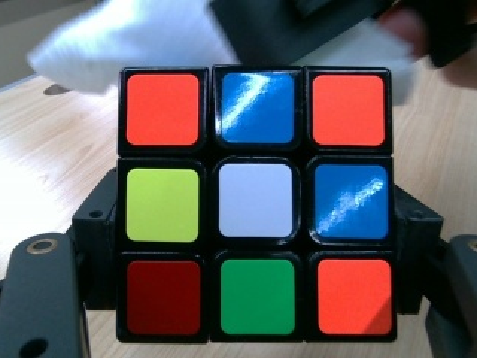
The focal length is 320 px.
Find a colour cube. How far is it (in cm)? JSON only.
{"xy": [255, 230], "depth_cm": 7.1}
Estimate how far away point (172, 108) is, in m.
0.071
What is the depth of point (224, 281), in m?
0.070
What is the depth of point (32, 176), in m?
0.279
